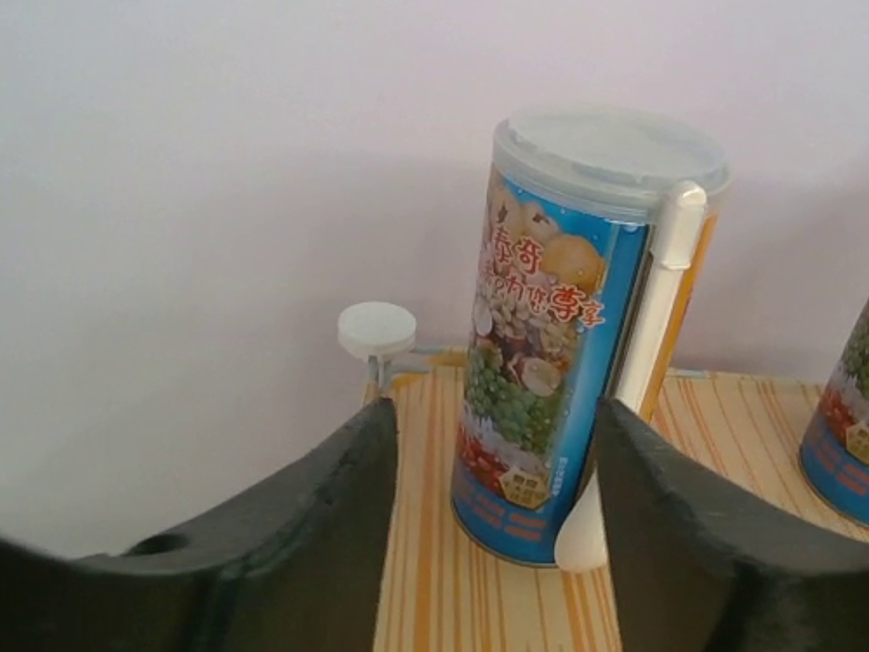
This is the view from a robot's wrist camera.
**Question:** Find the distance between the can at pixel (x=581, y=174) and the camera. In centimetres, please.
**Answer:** 16.6 centimetres

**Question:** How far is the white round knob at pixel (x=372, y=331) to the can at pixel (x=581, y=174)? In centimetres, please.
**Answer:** 16.8 centimetres

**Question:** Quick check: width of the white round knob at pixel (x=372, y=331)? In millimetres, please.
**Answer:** 34 millimetres

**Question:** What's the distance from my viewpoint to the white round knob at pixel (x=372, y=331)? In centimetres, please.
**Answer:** 30.9 centimetres

